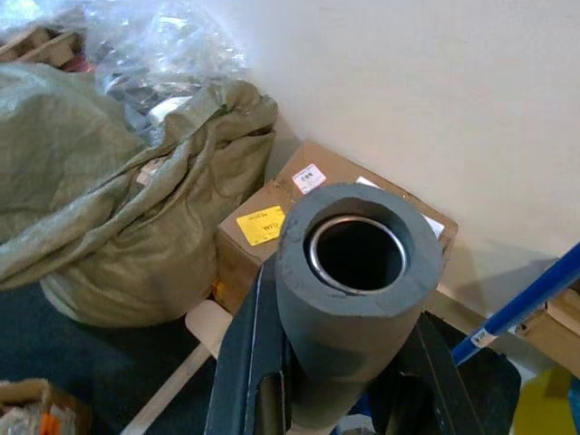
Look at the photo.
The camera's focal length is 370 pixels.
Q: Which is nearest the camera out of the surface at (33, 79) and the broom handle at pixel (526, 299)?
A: the broom handle at pixel (526, 299)
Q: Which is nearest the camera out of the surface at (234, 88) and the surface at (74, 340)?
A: the surface at (234, 88)
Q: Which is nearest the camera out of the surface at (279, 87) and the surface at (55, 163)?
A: the surface at (55, 163)
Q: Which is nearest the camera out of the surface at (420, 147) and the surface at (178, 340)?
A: the surface at (420, 147)
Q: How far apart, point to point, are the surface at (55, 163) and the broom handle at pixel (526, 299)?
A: about 67.6 cm
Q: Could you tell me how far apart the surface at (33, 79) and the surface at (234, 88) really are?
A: about 32.9 cm
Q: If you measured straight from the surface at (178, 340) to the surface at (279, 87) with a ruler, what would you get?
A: about 61.0 cm
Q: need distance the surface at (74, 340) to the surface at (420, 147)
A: about 84.4 cm
